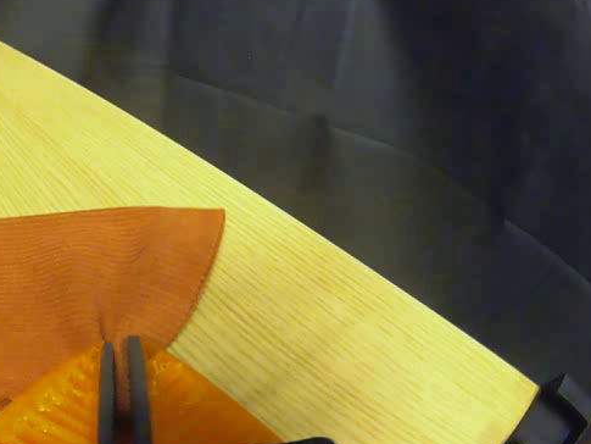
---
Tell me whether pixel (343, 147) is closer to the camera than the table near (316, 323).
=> no
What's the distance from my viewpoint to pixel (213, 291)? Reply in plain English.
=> I'd say 17.7 centimetres.
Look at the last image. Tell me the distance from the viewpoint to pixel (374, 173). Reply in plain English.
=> About 62.0 centimetres from the camera.
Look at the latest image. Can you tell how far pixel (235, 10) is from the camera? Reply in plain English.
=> Maybe 52.3 centimetres.
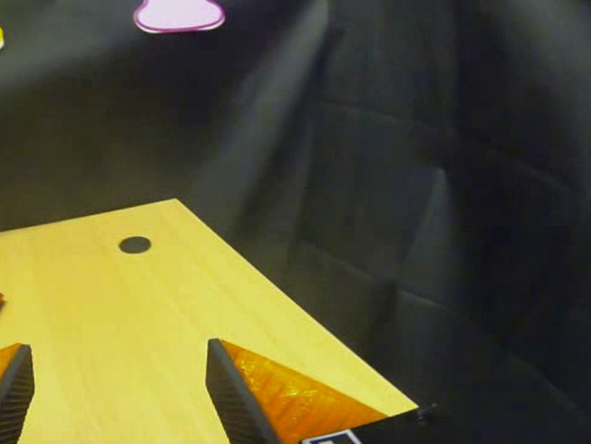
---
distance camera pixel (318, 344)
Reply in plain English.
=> I'd estimate 45.8 centimetres.
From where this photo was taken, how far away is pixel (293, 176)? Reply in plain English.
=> It's roughly 88.6 centimetres from the lens.
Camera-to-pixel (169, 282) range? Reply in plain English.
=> Roughly 52.7 centimetres from the viewpoint.
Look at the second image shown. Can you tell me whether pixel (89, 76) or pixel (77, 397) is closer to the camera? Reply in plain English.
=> Pixel (77, 397) is nearer the lens.
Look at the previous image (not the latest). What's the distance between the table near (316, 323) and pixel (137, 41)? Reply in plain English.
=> Just about 63.0 centimetres.
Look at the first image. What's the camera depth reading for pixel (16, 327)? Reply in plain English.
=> Maybe 13.3 centimetres.
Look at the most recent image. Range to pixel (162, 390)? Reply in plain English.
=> About 35.8 centimetres.
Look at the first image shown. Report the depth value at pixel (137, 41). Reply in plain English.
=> Depth: 57.5 centimetres.
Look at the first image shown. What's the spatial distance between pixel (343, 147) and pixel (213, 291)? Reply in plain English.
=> It comes to 48.2 centimetres.
